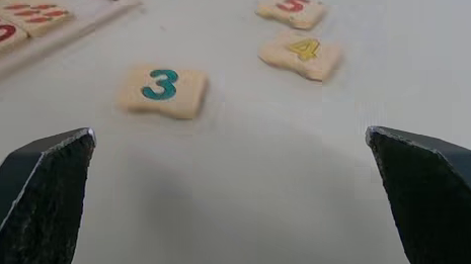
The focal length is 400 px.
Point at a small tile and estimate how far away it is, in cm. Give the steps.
Pixel: (168, 92)
Opposite edges: (123, 86), (203, 96)
Span in pixels = √((203 - 123)² + (96 - 86)²) = 81 px
Physical span ≈ 3.6 cm
Depth = focal length × physical span / span in pixels = 400 × 3.6 / 81 = 17.8 cm
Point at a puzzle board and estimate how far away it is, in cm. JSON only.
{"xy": [89, 4], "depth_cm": 22.9}
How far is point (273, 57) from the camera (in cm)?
19.3
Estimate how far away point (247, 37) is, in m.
0.208
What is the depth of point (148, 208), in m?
0.132
